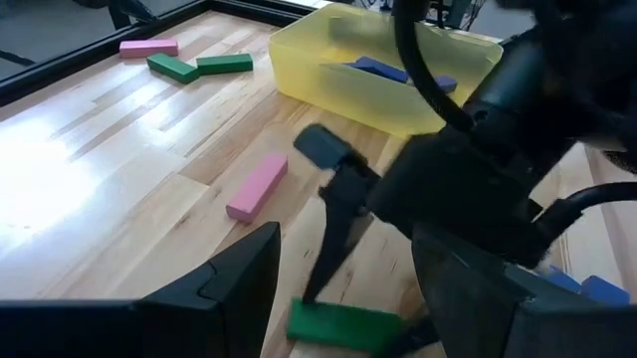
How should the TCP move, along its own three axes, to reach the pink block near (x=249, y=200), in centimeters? Left: 7.1 cm, down: 5.3 cm, forward: 15.5 cm
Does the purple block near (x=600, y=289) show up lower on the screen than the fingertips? Yes
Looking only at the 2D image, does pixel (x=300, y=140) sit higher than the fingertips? Yes
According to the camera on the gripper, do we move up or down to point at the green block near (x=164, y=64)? Up
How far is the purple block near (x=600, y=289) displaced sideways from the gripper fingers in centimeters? Right: 19.7 cm
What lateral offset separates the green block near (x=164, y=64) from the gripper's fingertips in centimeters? Left: 22.0 cm
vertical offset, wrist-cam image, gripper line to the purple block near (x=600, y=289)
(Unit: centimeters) Down: 10.1 cm
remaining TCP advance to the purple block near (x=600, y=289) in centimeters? Around 10.0 cm
